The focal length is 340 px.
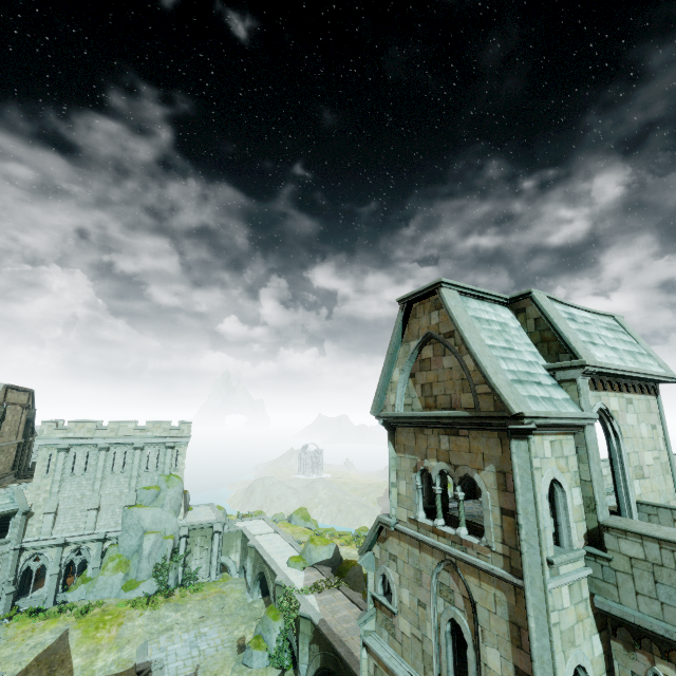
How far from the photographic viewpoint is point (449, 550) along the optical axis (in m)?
10.5

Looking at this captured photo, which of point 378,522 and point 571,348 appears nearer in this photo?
point 571,348

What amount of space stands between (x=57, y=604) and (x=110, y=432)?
1546 centimetres

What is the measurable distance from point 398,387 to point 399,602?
25.7 feet

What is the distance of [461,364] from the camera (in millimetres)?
10922

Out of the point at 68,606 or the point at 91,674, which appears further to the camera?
the point at 68,606

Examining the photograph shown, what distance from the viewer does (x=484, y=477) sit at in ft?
32.6

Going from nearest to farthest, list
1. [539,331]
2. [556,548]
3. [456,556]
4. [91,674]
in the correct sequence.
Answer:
1. [556,548]
2. [456,556]
3. [539,331]
4. [91,674]

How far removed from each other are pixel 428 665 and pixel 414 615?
1.29 metres

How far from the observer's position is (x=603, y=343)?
39.8ft

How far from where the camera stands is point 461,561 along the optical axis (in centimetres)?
1030

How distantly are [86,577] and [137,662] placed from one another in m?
12.6

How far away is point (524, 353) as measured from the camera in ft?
37.3

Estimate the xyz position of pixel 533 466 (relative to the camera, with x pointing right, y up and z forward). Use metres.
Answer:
(5.14, -3.36, 8.86)

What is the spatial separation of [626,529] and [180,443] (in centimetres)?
4047

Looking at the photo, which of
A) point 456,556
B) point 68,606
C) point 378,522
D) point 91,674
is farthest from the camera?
point 68,606

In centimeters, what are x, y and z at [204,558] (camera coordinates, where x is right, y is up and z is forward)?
(-1484, -2445, 3753)

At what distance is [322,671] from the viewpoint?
2069 cm

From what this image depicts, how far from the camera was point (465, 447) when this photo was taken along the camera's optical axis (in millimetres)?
10672

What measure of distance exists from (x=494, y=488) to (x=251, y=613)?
1309 inches

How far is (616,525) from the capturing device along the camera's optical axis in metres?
8.89

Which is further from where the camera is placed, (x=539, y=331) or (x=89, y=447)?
(x=89, y=447)

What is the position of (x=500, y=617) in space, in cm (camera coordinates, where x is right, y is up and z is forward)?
(433, -746, 902)
